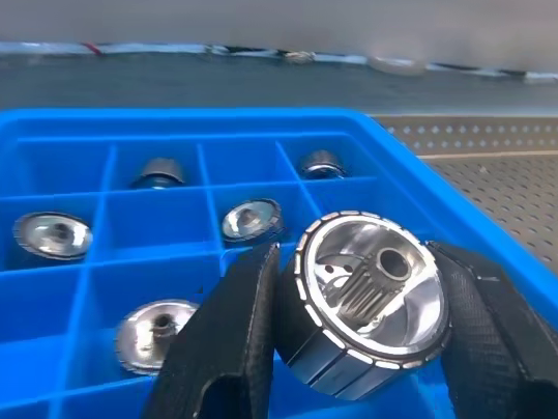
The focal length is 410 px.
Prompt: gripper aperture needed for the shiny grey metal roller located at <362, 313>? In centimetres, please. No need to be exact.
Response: 4

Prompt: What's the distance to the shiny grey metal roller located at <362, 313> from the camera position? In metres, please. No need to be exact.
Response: 0.08

